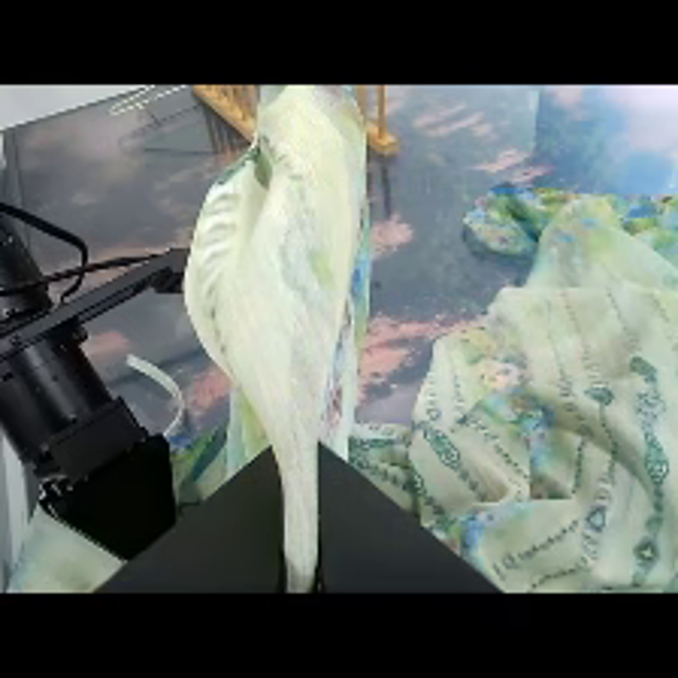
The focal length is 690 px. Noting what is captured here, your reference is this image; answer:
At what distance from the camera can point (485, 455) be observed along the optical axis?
19.09 inches

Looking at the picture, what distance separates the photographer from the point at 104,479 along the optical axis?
359 mm

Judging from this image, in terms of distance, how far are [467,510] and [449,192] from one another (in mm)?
413

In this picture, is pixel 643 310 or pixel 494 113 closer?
pixel 643 310

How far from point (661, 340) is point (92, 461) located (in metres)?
0.421

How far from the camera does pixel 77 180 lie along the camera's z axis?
35.27 inches

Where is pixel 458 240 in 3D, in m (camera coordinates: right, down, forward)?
(0.164, -0.135, 0.694)

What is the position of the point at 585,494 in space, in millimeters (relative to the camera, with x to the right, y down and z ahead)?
(195, 80, 465)

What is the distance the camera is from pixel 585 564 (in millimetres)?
431

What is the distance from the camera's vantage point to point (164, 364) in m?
0.646

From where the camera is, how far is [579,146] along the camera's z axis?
0.771 metres

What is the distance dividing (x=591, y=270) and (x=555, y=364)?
0.329 feet

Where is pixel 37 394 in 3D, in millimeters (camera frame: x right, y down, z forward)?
(-132, 10, 358)

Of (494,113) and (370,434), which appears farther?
(494,113)

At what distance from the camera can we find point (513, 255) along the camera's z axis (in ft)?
2.184

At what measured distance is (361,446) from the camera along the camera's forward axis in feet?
1.738

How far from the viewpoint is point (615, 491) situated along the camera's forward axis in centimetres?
46.2

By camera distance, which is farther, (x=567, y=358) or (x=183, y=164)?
(x=183, y=164)

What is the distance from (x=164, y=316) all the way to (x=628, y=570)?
461mm

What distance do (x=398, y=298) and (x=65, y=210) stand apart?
446 mm

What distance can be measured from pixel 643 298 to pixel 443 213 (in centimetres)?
23.9
